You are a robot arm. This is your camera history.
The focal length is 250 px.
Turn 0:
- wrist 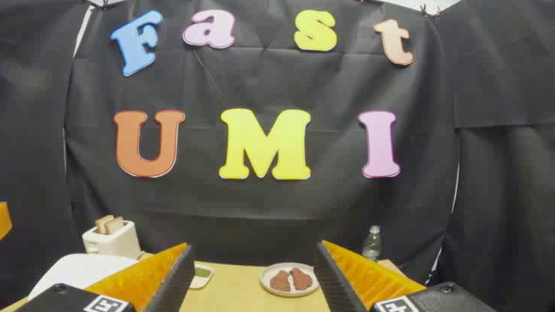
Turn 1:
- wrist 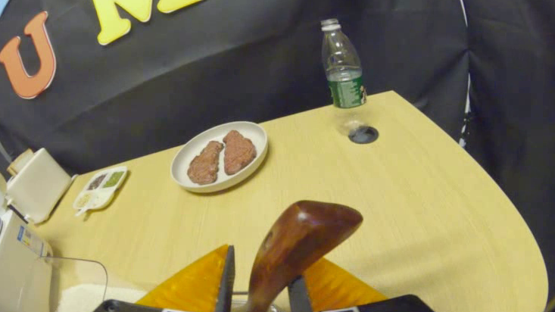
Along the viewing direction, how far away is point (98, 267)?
291 millimeters
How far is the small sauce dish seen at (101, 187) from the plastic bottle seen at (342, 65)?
625 millimeters
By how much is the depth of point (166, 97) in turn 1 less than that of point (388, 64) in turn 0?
445 millimeters
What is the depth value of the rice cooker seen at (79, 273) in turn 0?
354 millimeters
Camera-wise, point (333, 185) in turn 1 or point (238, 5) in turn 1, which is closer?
point (333, 185) in turn 1
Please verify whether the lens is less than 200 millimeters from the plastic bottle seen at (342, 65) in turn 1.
no
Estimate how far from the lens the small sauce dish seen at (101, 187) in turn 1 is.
498 millimeters
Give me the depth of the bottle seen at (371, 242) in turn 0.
713 millimeters
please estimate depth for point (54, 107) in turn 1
546 millimeters
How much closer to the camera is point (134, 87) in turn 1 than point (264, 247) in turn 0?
360 millimeters
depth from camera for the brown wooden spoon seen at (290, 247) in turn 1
89 millimeters
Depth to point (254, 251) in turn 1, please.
279 millimeters
